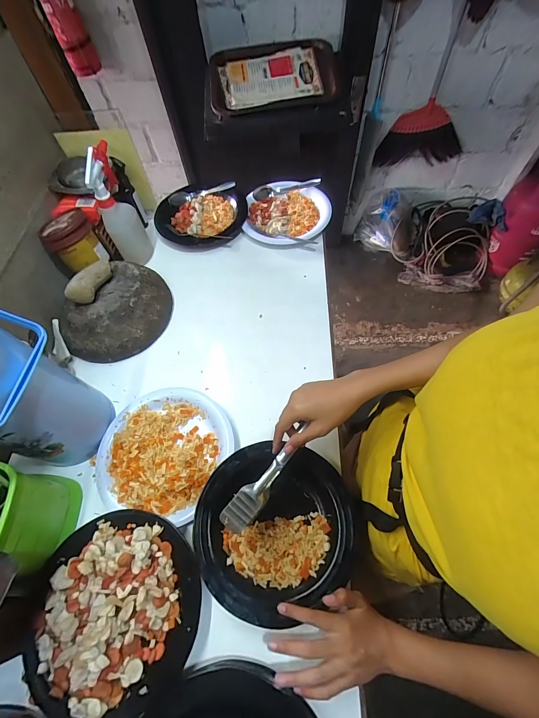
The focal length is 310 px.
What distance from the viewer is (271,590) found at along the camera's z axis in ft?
1.37

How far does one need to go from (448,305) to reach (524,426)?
1681mm

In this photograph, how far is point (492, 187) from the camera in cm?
156.0

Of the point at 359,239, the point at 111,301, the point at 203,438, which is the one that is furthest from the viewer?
the point at 359,239

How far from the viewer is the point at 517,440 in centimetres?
19.3

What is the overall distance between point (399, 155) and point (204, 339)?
1379 millimetres

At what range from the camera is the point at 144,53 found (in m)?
1.09

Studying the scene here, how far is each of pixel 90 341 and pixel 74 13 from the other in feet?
3.85

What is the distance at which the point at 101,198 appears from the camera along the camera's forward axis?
0.59 m

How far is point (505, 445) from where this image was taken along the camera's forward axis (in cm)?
19.8

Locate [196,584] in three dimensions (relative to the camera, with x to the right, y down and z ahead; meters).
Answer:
(-0.098, 0.303, 0.421)

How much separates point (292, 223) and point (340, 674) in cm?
78.4

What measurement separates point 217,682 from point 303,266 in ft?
2.25

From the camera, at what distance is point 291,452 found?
419mm

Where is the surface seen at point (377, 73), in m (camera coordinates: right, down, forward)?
(0.395, -1.041, 1.144)

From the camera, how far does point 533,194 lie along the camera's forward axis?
130.6cm

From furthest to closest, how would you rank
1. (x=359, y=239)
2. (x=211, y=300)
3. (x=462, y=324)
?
(x=359, y=239), (x=462, y=324), (x=211, y=300)

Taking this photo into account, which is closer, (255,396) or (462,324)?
(255,396)

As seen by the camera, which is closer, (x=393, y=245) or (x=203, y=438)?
(x=203, y=438)

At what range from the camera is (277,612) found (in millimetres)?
396

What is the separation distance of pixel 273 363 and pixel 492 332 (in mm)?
399

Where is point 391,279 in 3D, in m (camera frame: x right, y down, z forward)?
(0.672, -0.442, 1.736)
